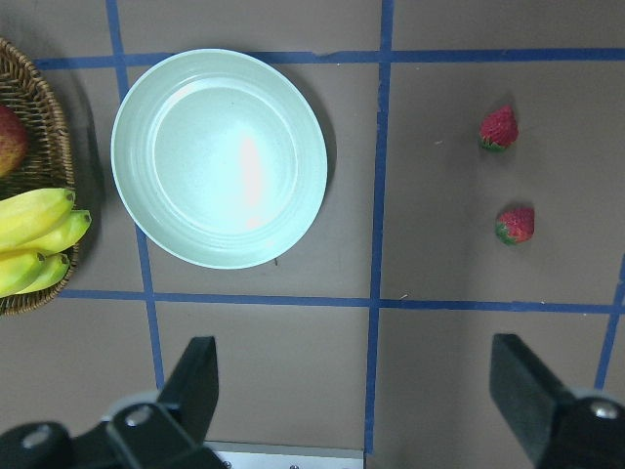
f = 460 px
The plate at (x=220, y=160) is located 304 mm from the end effector's fingertips.
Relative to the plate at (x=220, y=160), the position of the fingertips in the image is lower.
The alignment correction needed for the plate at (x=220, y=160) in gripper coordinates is 111 mm to the left and 50 mm up.
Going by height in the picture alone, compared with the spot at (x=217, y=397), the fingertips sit higher.
